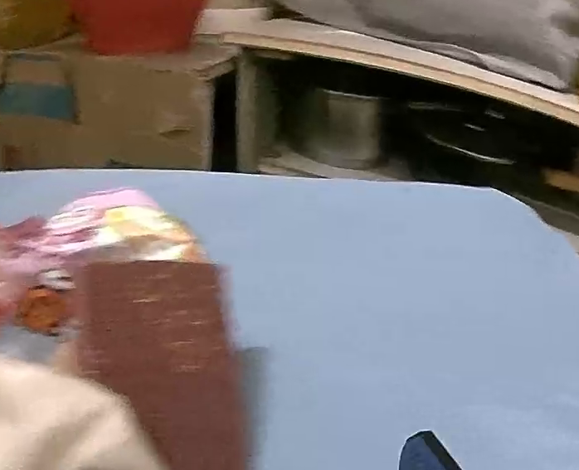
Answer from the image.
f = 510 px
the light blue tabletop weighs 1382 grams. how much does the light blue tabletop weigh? the light blue tabletop weighs 1382 grams.
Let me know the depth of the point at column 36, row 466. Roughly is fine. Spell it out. twelve centimetres
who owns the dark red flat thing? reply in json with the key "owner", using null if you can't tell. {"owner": null}
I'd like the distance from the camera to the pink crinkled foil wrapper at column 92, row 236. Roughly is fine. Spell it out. twenty-four centimetres
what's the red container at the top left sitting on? it's sitting on top of a brown cardboard box.
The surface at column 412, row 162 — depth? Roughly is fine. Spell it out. seventy-nine centimetres
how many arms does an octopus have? an octopus has eight arms.
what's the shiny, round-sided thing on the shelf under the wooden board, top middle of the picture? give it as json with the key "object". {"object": "metal pot"}
